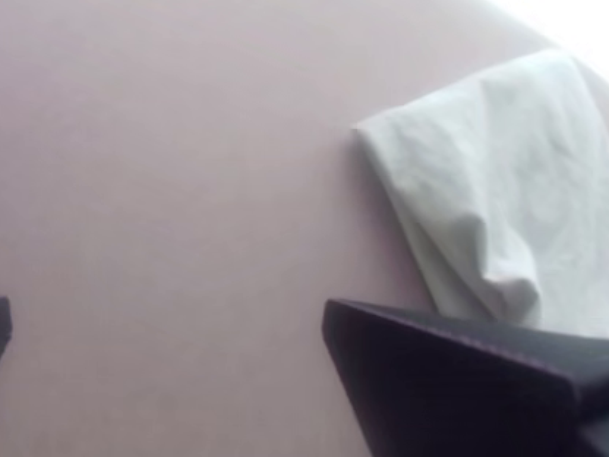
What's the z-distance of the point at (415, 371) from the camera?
Around 81 mm
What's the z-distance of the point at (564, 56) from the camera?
Around 345 mm
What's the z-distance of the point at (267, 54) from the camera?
Around 336 mm
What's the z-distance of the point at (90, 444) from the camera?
Around 240 mm
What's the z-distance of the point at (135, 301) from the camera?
Around 269 mm
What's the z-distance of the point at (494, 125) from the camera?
Around 313 mm
